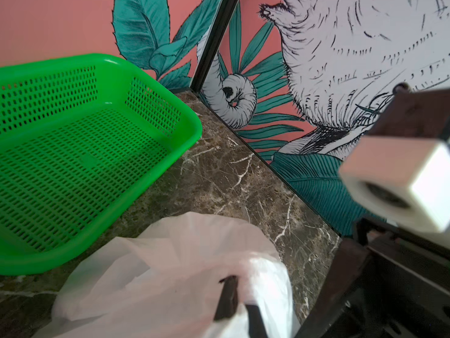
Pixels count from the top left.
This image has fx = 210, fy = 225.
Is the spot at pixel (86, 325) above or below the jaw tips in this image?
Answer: The spot at pixel (86, 325) appears below the jaw tips in the image.
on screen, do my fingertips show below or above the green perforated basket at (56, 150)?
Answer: The fingertips appear below the green perforated basket at (56, 150) in the photo.
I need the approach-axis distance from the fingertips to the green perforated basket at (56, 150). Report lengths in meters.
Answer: About 0.274 m.
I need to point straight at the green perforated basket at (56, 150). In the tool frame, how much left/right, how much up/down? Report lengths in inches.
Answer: It's 12.2 in to the left and 1.9 in down.
